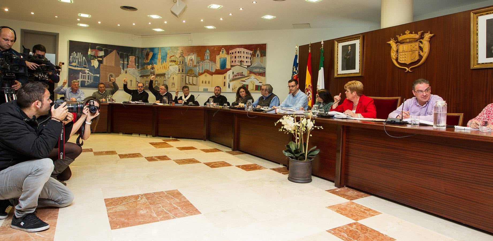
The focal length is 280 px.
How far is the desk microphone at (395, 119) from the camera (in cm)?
245.9
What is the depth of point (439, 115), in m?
2.285
